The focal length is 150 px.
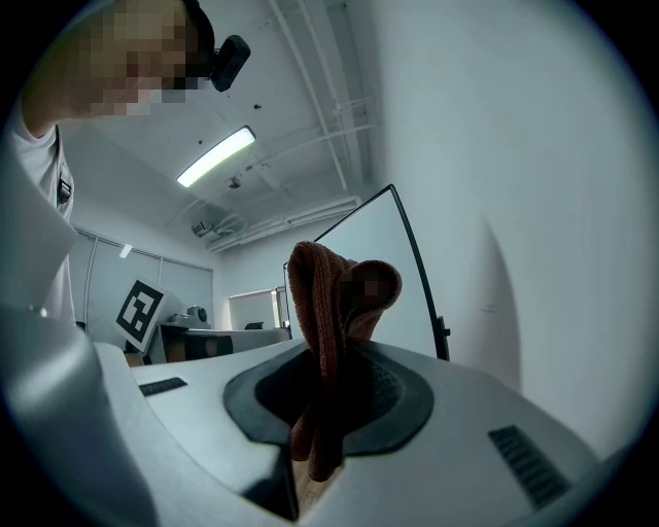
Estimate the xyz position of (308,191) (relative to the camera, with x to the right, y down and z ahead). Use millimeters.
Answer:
(-424, -1419, 2898)

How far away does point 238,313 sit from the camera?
3162mm

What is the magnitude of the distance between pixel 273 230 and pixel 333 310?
9.798ft

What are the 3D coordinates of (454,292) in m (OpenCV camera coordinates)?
(0.794, 0.186, 0.828)

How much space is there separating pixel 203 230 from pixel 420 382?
3.916 metres

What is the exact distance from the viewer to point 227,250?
342.5 centimetres

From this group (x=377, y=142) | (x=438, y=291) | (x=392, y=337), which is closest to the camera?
(x=392, y=337)

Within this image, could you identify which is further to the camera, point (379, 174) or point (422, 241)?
point (379, 174)

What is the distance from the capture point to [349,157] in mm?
2057

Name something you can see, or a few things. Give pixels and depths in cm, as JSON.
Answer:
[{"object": "cloth", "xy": [332, 309], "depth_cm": 8.6}]

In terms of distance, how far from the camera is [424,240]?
1.172 metres

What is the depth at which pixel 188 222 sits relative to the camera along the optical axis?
8.702 feet

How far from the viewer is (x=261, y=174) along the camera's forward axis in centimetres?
225.8

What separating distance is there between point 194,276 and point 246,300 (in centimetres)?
126.1

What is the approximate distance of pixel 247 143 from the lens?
1.245 metres

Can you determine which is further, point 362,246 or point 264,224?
point 264,224

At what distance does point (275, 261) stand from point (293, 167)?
181.6 cm

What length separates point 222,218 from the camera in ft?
10.176
